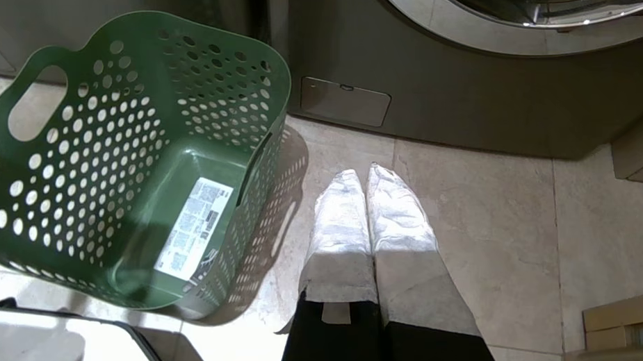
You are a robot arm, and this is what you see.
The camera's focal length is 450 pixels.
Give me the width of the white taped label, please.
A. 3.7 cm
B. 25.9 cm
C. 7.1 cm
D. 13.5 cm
C. 7.1 cm
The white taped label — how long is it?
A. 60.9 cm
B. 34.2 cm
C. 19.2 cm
C. 19.2 cm
